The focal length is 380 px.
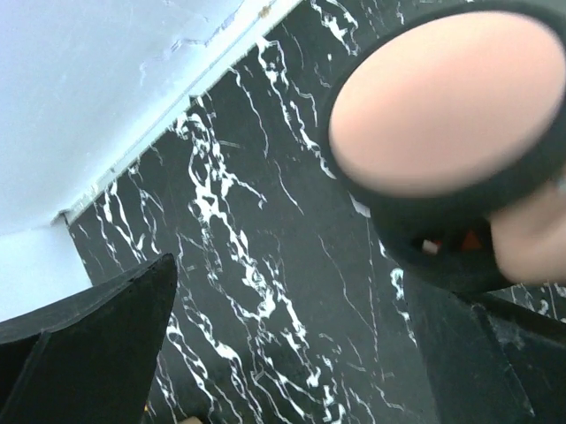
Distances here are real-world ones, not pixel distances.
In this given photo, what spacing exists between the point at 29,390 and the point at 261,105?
29.3 cm

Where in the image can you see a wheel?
[457,116]

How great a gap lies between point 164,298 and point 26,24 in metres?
0.226

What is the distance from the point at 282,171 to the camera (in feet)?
1.082

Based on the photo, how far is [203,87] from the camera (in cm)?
36.3

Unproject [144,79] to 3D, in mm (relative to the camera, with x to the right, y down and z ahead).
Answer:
(-126, -121, 353)

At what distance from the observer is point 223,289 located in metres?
0.387

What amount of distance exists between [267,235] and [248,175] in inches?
2.25

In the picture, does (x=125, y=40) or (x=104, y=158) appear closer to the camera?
(x=125, y=40)

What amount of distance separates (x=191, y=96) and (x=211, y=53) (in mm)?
47

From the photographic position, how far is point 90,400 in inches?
3.46

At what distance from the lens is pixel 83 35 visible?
10.96 inches

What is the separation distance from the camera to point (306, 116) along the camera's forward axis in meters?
0.310

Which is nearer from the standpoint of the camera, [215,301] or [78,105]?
[78,105]

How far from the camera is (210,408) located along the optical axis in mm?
424

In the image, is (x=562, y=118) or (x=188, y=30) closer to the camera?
(x=562, y=118)

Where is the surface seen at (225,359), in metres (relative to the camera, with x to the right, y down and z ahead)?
(-0.060, 0.154, 0.400)

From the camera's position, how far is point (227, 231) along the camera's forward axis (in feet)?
1.222
